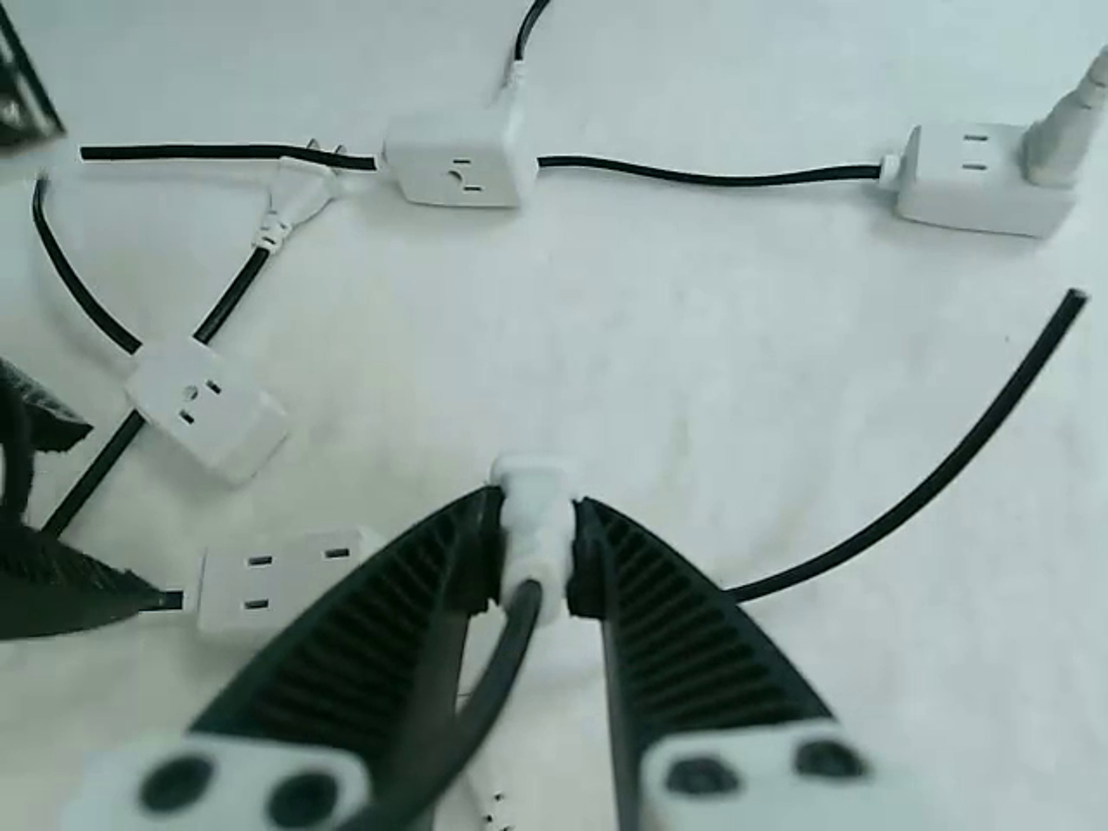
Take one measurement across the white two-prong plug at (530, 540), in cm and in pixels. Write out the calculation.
Real span ~ 1.1 cm
Edges: (504, 540), (572, 540)
Span in the image = 572 - 504 = 68 px
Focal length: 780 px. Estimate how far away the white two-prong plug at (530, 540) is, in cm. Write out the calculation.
Distance from the camera = focal length * real span / span in the image = 780 * 1.1 / 68 = 12.6 cm
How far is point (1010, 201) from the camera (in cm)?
23.7
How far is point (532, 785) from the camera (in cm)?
20.1
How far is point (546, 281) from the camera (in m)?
0.269
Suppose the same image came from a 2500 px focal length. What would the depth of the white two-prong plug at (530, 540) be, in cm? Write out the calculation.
Distance from the camera = focal length * real span / span in the image = 2500 * 1.1 / 68 = 40.4 cm
